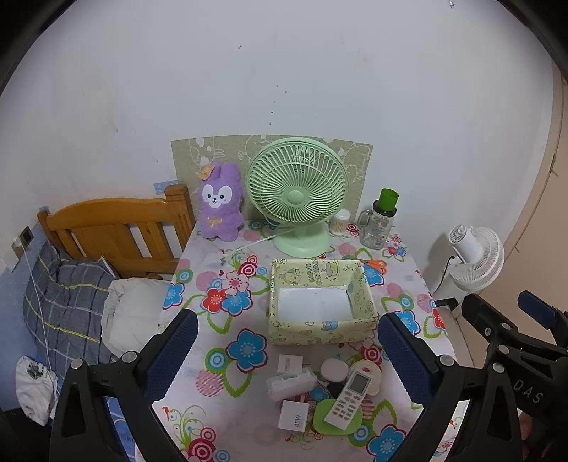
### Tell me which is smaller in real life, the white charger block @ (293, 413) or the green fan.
The white charger block.

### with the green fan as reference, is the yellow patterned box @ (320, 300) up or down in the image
Down.

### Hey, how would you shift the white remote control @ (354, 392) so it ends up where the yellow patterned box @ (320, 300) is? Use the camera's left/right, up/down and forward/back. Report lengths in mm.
43 mm left; 137 mm up; 175 mm forward.

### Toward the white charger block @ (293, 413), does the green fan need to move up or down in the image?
Down.

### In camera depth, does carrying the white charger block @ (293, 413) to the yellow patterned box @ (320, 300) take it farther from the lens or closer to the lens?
Farther.

